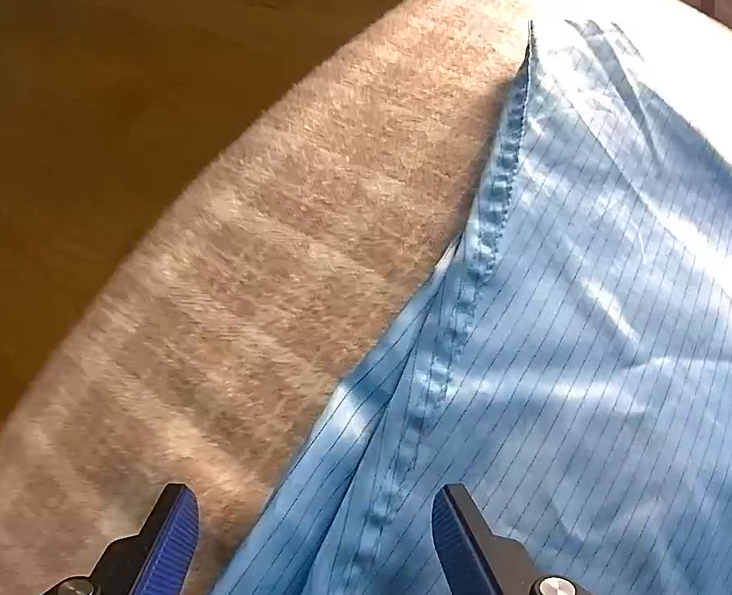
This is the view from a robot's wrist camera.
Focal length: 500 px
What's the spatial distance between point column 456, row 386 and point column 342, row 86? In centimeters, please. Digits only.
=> 15
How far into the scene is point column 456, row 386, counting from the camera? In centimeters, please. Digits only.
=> 14
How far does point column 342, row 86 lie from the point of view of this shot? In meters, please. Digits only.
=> 0.22
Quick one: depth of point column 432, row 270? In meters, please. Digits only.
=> 0.17
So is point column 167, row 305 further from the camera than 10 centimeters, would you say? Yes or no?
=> Yes.
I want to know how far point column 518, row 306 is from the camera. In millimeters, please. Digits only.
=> 154
